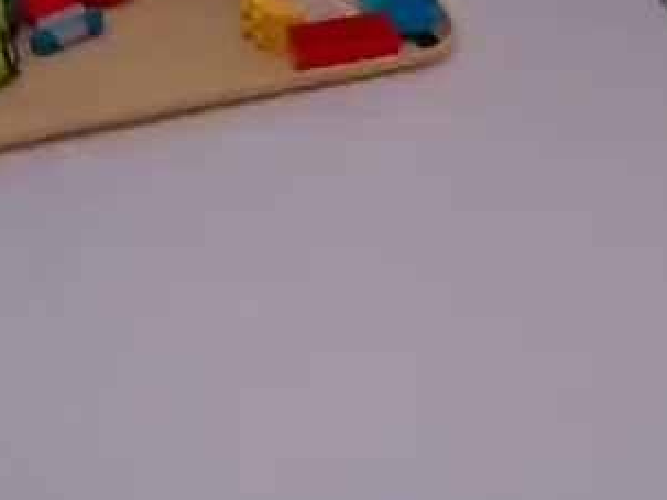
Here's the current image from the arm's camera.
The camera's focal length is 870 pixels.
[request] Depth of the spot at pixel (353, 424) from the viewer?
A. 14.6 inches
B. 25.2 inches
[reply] A. 14.6 inches
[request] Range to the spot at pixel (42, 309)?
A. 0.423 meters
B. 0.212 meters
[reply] A. 0.423 meters
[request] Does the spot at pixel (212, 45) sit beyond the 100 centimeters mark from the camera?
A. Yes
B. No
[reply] B. No
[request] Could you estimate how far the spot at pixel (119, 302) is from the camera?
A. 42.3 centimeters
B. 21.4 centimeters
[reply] A. 42.3 centimeters
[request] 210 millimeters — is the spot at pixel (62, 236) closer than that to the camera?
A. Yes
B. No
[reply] B. No
